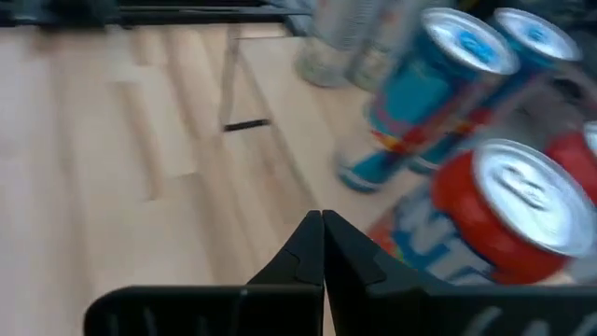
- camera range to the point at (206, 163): 39.9 centimetres
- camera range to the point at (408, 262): 15.5 centimetres
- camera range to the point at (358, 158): 23.0 centimetres
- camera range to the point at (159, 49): 49.1 centimetres
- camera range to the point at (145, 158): 38.1 centimetres
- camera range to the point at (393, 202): 25.9 centimetres
